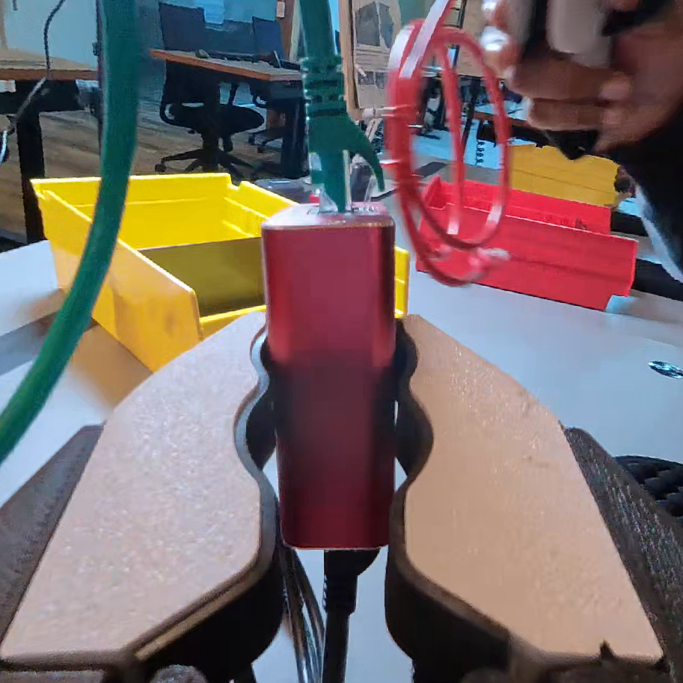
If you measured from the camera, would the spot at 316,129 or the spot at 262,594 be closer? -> spot at 262,594
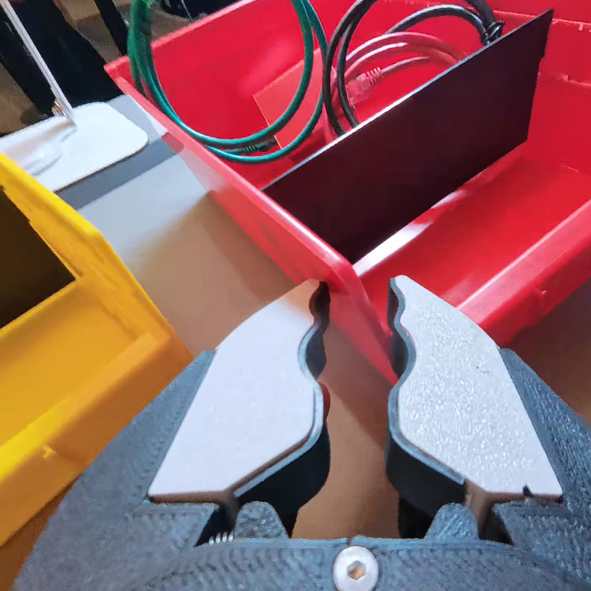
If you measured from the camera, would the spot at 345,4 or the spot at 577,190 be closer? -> spot at 577,190
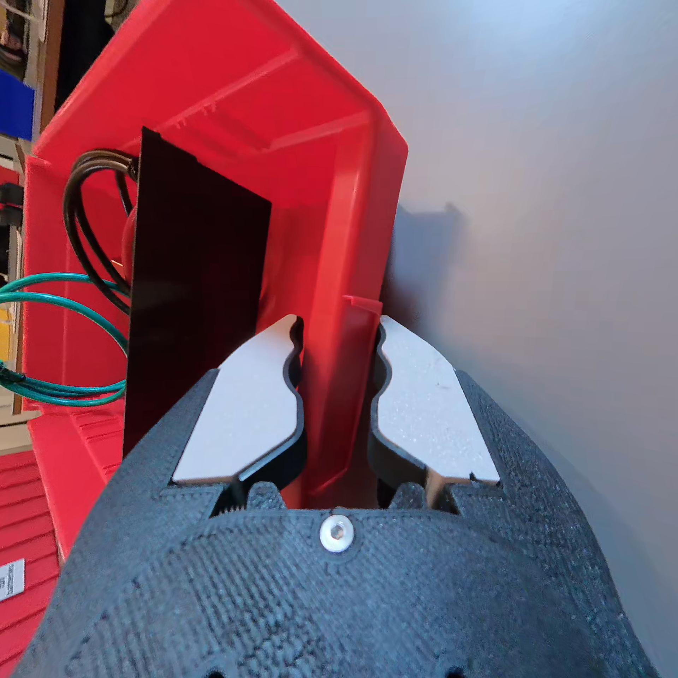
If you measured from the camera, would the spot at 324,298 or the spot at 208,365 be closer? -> spot at 324,298
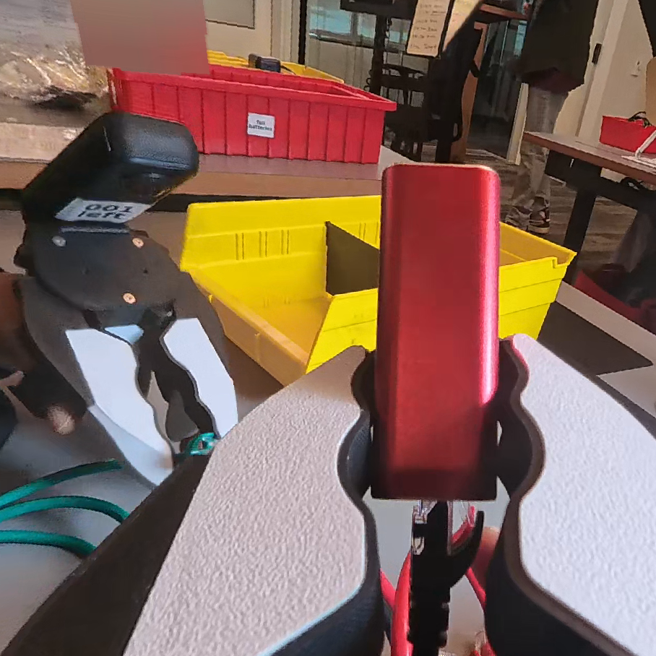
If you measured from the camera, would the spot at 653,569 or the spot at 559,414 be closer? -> spot at 653,569
